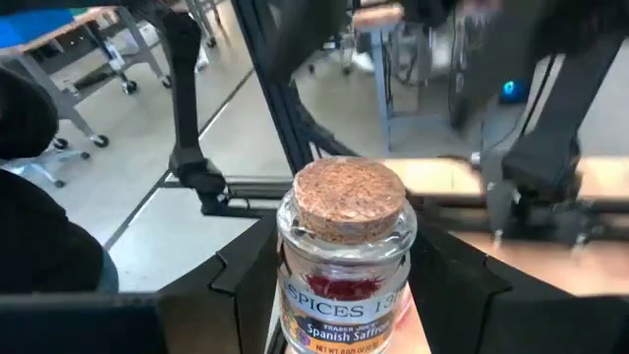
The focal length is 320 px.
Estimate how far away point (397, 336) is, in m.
0.448
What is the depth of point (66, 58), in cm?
316.5
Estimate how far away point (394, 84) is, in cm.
218.6
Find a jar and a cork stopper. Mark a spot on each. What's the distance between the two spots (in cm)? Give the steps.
Jar: at (346, 214), depth ≈ 7.5 cm
Cork stopper: at (350, 192), depth ≈ 8.2 cm
Difference across the image ≈ 0.5 cm
Depth difference = 8.2 - 7.5 = 0.7 cm
Distance = √(difference across the image² + depth difference²) = √(0.5² + 0.7²) = 0.9 cm
